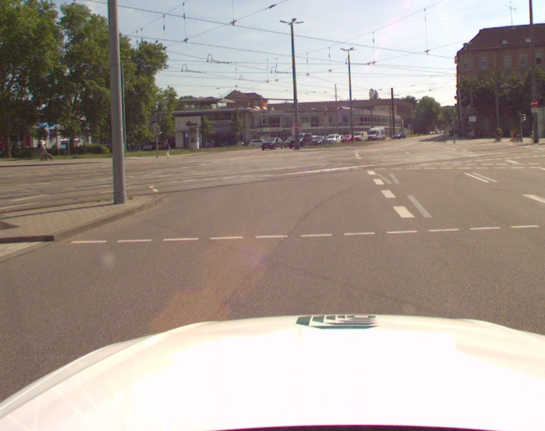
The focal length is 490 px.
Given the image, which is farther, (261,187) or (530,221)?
(261,187)

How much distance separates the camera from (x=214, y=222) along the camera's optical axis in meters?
9.30

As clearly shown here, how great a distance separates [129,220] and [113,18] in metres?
4.50

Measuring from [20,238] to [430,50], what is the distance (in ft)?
71.0

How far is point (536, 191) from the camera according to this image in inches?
472

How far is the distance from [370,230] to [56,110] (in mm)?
61529

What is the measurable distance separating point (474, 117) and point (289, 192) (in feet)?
204

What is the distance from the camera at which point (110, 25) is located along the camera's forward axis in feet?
35.3

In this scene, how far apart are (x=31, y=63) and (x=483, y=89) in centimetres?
6048

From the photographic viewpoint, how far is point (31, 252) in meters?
7.35

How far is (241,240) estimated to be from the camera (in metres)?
7.69

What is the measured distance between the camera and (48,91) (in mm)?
57823

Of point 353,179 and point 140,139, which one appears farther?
point 140,139

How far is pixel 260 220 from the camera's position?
945 centimetres

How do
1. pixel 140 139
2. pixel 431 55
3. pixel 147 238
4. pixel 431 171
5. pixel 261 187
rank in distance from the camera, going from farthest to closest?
pixel 140 139
pixel 431 55
pixel 431 171
pixel 261 187
pixel 147 238

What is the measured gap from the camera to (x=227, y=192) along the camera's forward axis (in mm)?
14112

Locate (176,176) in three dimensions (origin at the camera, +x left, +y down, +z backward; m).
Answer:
(3.88, -1.66, -20.87)

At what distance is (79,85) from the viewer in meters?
63.0

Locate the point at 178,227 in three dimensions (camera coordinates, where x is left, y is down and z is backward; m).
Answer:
(1.59, 0.15, -8.92)

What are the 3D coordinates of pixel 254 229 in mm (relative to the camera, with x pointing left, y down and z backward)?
(252, 195, -8419)

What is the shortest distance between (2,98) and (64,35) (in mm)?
15533

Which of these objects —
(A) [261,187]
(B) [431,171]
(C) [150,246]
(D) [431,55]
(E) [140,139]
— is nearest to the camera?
(C) [150,246]

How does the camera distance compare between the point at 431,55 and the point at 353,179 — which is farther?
the point at 431,55
